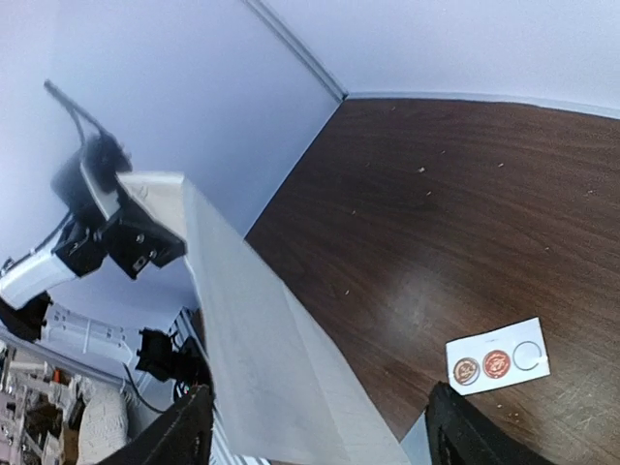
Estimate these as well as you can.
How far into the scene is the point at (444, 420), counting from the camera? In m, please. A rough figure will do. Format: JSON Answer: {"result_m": 0.08}
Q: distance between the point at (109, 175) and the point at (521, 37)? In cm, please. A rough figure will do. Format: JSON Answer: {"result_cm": 56}
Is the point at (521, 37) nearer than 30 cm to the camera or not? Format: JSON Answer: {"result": false}
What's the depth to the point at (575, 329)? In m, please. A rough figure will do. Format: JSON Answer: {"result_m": 0.26}
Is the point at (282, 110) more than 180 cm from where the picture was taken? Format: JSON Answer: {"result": false}
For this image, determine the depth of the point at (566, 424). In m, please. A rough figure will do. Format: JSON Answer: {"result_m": 0.22}
